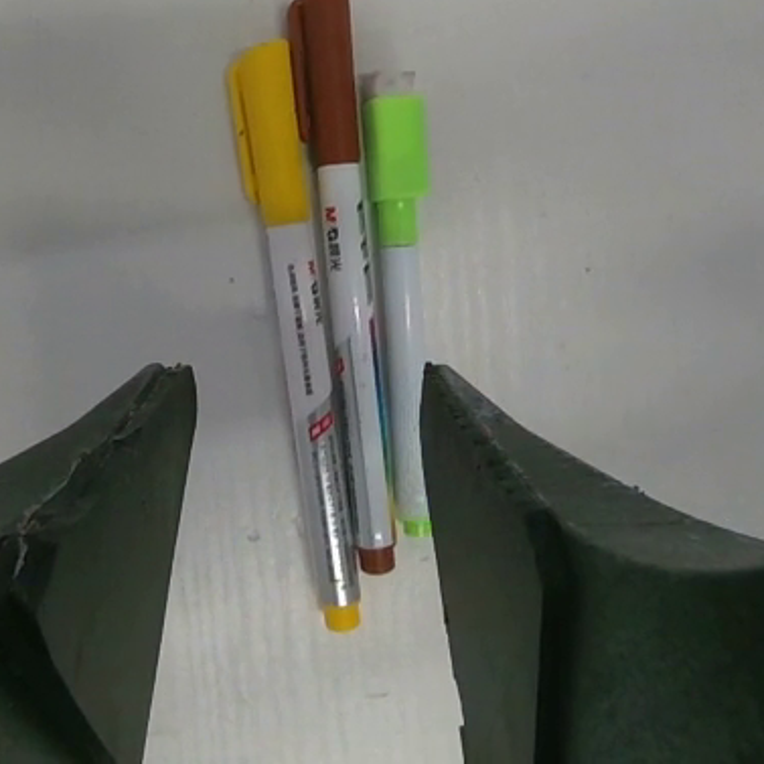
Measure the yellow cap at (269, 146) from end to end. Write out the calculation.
True size ≈ 4.0 cm
Opposite edges: (256, 46), (279, 223)
Apparent size = √((279 − 256)² + (223 − 46)²) = 178 px
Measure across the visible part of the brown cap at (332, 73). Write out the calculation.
True size ≈ 1.3 cm
Opposite edges: (295, 76), (354, 72)
Apparent size = √((354 − 295)² + (76 − 72)²) = 59 px
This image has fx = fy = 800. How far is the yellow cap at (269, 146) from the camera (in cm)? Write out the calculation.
Depth = focal length × true size ÷ apparent size = 800 × 4.0 ÷ 178 = 18.0 cm
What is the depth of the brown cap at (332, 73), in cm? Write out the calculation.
Depth = focal length × true size ÷ apparent size = 800 × 1.3 ÷ 59 = 17.6 cm
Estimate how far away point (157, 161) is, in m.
0.185
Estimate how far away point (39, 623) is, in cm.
6.9
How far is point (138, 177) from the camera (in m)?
0.184
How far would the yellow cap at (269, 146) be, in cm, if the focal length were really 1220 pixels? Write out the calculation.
Depth = focal length × true size ÷ apparent size = 1220 × 4.0 ÷ 178 = 27.4 cm
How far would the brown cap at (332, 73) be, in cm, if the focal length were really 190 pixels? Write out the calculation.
Depth = focal length × true size ÷ apparent size = 190 × 1.3 ÷ 59 = 4.2 cm
